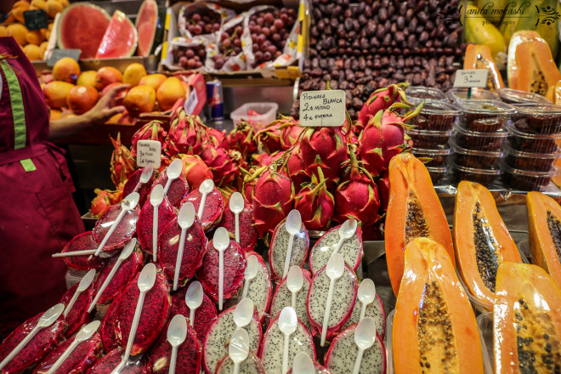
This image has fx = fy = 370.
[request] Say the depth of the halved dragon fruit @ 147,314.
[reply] 499 millimeters
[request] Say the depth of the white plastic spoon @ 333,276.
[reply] 546 millimeters
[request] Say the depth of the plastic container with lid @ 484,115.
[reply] 797 millimeters
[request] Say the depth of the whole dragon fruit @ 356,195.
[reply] 622 millimeters
